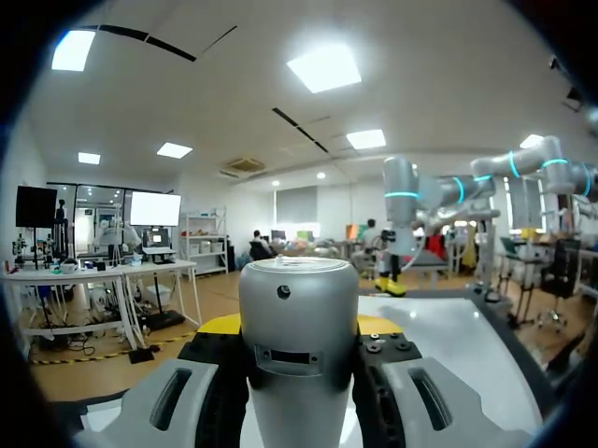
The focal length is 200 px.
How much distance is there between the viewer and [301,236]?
2568 mm

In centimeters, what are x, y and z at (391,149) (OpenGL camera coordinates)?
(175.0, 163.4, -345.9)

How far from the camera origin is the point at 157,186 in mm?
4352

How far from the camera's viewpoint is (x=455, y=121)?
2000 millimetres

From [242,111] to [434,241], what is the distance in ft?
13.086

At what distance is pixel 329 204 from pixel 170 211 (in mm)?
4171

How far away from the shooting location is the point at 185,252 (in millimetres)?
4066

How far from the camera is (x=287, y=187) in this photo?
5.778 metres

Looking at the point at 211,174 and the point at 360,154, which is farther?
the point at 211,174

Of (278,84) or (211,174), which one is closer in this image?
(278,84)

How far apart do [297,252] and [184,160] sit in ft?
10.609

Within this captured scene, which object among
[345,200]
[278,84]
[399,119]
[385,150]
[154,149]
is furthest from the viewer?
[345,200]

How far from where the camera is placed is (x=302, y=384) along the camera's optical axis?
2.49 inches

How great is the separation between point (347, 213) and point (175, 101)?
15.137ft

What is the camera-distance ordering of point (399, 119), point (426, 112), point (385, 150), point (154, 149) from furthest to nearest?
point (385, 150), point (154, 149), point (399, 119), point (426, 112)

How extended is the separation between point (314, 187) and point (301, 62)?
13.827ft

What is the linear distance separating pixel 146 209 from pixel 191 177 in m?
3.234

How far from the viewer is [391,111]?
2.178 meters

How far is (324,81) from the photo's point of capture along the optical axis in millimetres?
1627

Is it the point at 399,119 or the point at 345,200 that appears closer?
the point at 399,119

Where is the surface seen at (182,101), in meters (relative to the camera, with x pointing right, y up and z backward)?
(-1.490, 1.604, -1.704)

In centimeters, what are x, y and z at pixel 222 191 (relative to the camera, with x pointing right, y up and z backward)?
(-225.0, 109.9, -512.7)

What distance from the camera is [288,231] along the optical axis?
5.784 metres
